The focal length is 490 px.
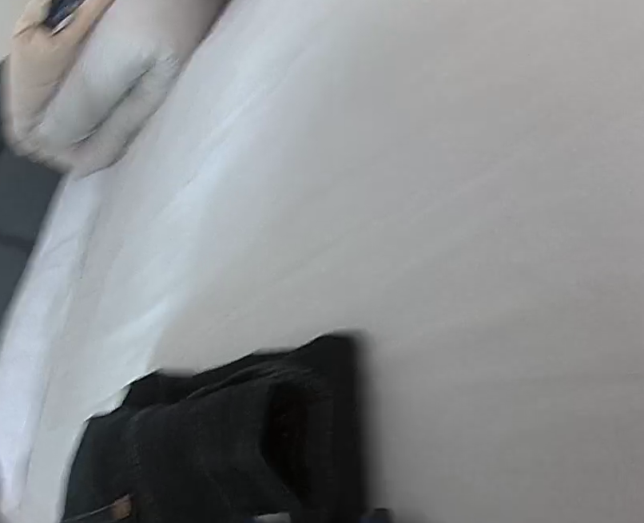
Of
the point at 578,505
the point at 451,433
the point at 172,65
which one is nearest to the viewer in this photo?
the point at 578,505

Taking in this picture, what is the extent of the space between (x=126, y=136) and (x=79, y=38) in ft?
1.094

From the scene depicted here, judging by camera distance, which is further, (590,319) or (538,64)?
(538,64)

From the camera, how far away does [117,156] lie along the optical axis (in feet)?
4.480

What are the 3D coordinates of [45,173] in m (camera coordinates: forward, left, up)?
(1.905, 1.184, 0.458)

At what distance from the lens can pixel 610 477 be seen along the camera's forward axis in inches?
3.31

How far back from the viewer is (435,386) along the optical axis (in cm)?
13.5

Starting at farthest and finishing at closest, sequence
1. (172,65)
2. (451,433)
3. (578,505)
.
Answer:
(172,65), (451,433), (578,505)

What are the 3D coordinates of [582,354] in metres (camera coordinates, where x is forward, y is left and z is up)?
(0.104, -0.062, -0.019)

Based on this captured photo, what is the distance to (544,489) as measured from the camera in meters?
0.095

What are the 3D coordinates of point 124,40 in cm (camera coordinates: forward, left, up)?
(97.9, 42.7, 53.1)

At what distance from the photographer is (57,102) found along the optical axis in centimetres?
114.8

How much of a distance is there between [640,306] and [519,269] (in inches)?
1.51

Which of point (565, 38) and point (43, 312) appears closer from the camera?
point (565, 38)

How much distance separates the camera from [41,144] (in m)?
1.321

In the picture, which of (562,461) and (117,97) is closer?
(562,461)

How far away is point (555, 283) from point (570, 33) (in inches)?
4.06

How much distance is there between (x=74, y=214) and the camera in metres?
1.454

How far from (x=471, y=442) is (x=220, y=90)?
1.841 feet

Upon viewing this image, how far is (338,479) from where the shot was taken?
0.131 m

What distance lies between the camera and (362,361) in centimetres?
16.3

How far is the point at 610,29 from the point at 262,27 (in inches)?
20.21

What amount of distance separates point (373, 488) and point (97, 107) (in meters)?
1.275
